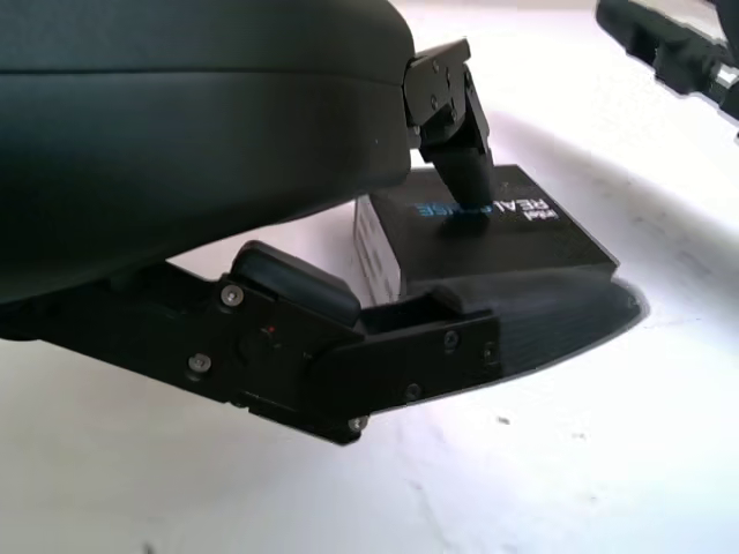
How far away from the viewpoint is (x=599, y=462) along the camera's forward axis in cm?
16.3

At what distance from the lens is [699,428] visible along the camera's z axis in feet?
0.579

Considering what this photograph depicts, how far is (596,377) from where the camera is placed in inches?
7.42

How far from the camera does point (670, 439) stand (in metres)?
0.172

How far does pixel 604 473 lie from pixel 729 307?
0.422ft

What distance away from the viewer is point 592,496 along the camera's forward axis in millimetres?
154

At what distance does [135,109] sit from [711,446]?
216 mm

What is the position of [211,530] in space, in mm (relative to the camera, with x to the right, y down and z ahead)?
(-47, 78, 136)

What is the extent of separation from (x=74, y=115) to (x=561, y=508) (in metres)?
0.170

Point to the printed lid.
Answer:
(520,231)

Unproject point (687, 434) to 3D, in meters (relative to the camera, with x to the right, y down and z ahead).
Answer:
(0.124, 0.062, 0.174)

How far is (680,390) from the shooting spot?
18.8cm

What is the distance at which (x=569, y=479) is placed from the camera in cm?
15.8

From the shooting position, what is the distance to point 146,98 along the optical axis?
5.0 cm
